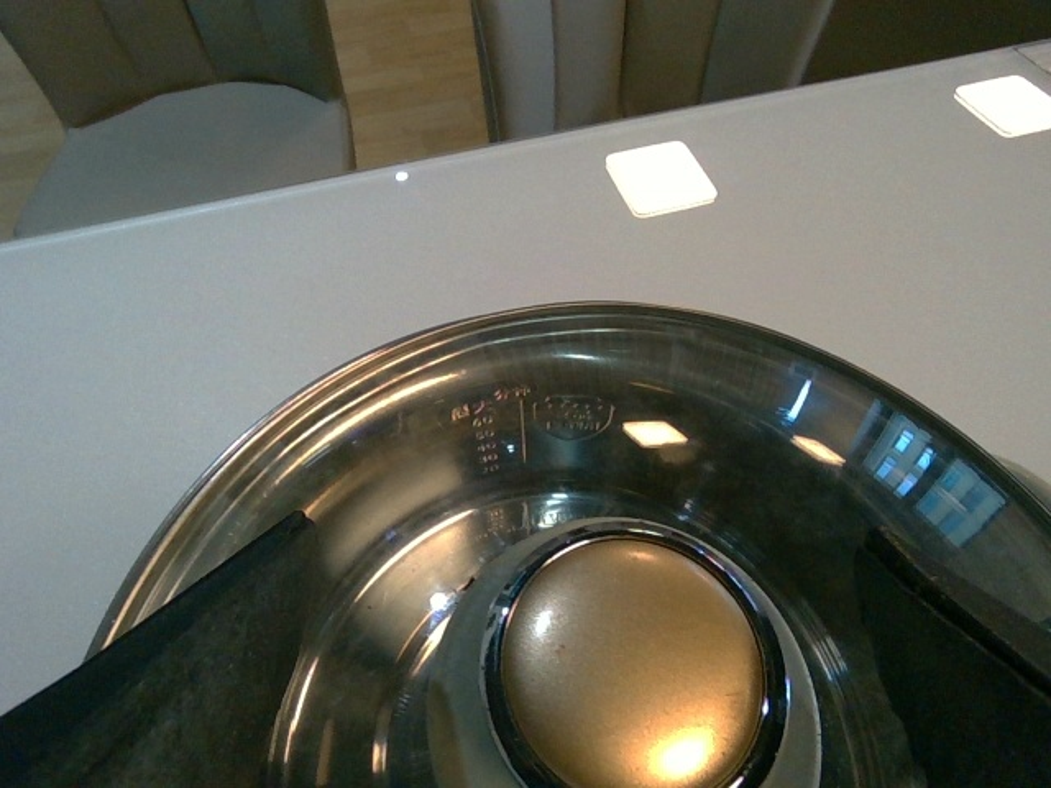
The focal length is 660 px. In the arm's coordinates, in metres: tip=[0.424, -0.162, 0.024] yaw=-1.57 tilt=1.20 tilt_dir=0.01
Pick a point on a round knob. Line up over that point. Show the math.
Round knob: at (633, 665)
Spot straight below the gripper: (580, 549)
Error right in the image ≈ 0.006 m
Error up in the image ≈ -0.018 m
Image right, in the arm's axes = (cos(yaw), sin(yaw)) = (cos(-1.57), sin(-1.57)) = (0.001, -1.000)
Image up, in the arm's axes = (-sin(yaw), cos(yaw)) = (1.000, 0.001)
Move = error right * image right + error up * image up = 0.006 * (0.001, -1.000) + (-0.018) * (1.000, 0.001) = (-0.018, -0.006) m
New position = tip + move = (0.424, -0.162) + (-0.018, -0.006) = (0.406, -0.168) m
Distance to move = sqrt((-0.018)^2 + (-0.006)^2) = 0.019 m
Lined up before the move (within 0.02 m)? 0.019 < 0.02, so yes
